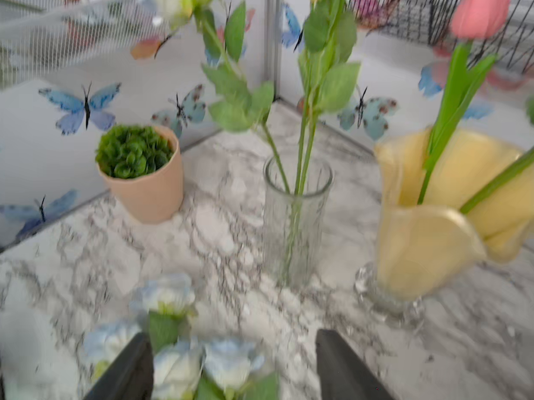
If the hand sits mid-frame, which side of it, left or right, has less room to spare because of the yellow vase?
Right
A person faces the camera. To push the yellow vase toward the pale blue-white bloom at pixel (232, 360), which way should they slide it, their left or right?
Right
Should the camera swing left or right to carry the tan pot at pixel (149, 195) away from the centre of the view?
Right
